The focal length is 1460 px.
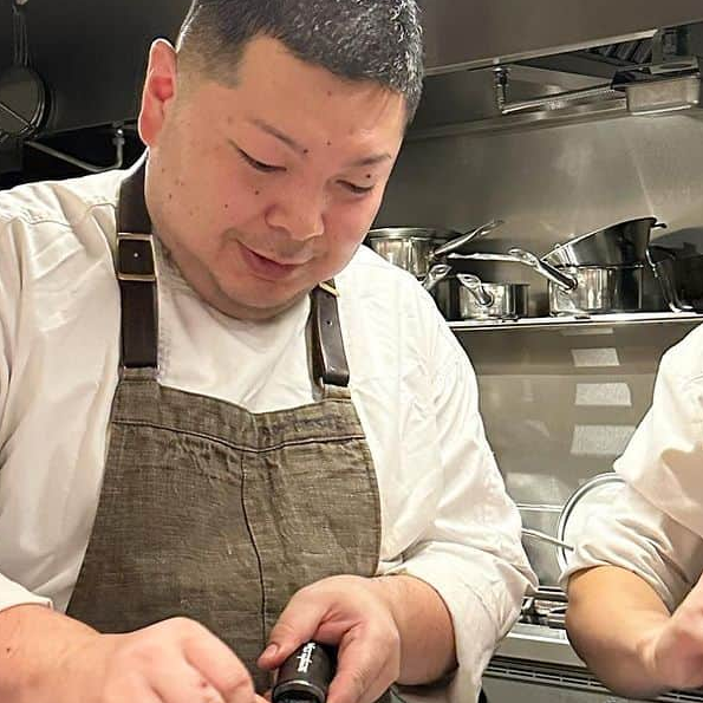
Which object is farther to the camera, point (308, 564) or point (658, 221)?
point (658, 221)

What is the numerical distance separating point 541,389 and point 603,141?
754 mm

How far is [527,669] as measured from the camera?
351 centimetres

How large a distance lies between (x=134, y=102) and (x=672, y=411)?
3347 mm

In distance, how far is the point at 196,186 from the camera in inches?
63.3

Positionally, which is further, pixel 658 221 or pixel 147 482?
pixel 658 221

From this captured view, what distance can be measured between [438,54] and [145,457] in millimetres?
2582

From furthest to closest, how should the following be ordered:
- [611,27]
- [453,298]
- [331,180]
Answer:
[453,298] → [611,27] → [331,180]

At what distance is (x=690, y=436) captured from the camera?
185 centimetres

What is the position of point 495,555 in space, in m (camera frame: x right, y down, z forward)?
(0.18, 0.26, 1.82)

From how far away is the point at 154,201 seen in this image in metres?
1.70

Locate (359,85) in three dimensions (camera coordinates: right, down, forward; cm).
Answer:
(1, -28, 154)

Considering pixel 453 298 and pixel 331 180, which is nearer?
pixel 331 180

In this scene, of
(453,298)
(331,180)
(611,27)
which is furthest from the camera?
(453,298)

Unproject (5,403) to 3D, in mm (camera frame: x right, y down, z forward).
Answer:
(-368, 56, 1587)

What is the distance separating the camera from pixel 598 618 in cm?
176

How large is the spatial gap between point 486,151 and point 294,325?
9.18ft

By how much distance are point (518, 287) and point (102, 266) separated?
2.61 metres

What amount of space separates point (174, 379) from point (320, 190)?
29 centimetres

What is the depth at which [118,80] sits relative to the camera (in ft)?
16.3

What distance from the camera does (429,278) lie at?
165 inches

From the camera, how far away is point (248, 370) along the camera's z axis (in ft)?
5.64

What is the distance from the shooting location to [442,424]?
1.87m
